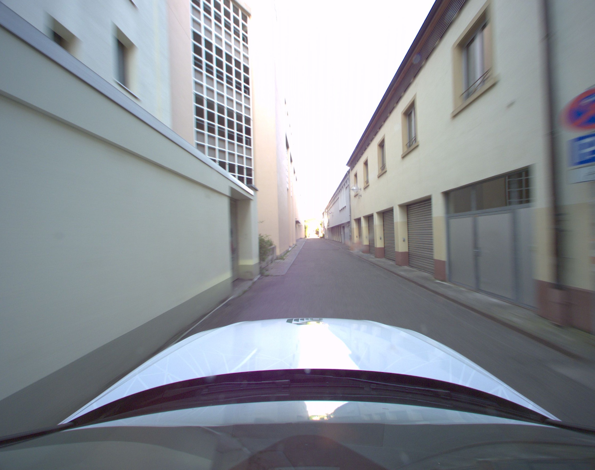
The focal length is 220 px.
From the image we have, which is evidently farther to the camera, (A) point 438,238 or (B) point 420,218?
(B) point 420,218

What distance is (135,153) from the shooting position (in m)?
2.56

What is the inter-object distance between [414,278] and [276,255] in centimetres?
773

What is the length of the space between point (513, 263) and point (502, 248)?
1.36ft

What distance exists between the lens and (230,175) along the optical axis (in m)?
5.45

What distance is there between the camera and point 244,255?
24.6 feet

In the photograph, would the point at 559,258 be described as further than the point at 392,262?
No

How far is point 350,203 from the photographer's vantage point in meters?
21.8

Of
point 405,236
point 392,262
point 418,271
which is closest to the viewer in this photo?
point 418,271

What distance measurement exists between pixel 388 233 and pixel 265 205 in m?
7.48

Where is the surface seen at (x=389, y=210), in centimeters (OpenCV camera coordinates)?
(507, -129, 1278)

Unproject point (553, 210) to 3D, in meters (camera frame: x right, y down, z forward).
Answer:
(4.21, -0.38, 3.72)

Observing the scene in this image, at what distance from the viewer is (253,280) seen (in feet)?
23.4

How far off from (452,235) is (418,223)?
274 centimetres

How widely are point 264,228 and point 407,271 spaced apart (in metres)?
7.99

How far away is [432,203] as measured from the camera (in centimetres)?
752

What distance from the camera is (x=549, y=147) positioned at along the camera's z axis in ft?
11.8

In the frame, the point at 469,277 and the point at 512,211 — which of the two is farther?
the point at 469,277

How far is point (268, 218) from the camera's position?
523 inches

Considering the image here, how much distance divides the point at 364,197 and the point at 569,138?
13.5 meters

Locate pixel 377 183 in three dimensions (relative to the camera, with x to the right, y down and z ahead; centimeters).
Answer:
(456, -299, 1342)

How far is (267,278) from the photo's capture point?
7652 mm

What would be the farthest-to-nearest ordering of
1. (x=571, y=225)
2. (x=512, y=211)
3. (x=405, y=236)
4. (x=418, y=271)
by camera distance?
(x=405, y=236) → (x=418, y=271) → (x=512, y=211) → (x=571, y=225)
